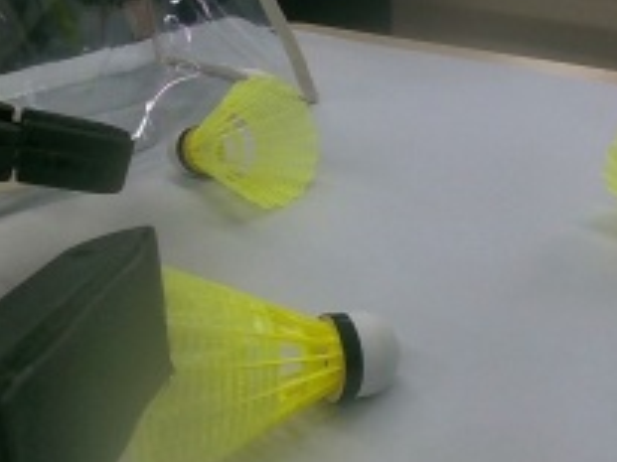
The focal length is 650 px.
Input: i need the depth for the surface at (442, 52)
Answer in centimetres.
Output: ~62.5 centimetres
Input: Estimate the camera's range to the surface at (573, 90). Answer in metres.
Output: ~0.437 metres
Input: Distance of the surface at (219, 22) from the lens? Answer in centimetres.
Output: ~44.5 centimetres
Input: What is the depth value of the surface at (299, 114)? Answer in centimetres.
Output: ~33.1 centimetres
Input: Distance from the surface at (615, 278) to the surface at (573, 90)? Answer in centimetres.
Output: ~23.9 centimetres
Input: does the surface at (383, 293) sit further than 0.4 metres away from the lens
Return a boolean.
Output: false
